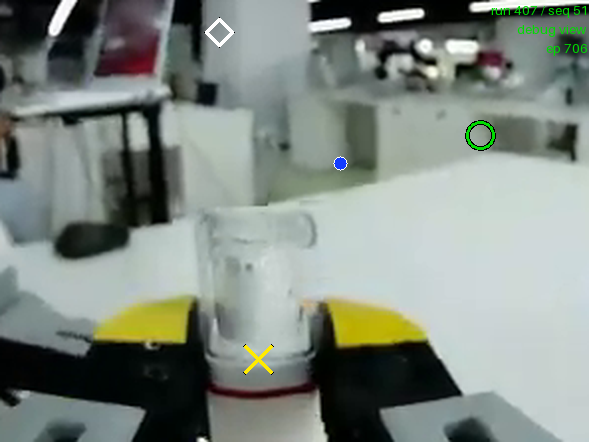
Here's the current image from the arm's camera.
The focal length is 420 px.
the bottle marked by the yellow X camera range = 0.1 metres
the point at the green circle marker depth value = 2.6 metres
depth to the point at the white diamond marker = 4.2 metres
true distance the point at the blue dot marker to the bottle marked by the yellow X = 3.9 metres
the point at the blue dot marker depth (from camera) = 3.9 metres
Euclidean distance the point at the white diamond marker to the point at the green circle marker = 3.0 metres
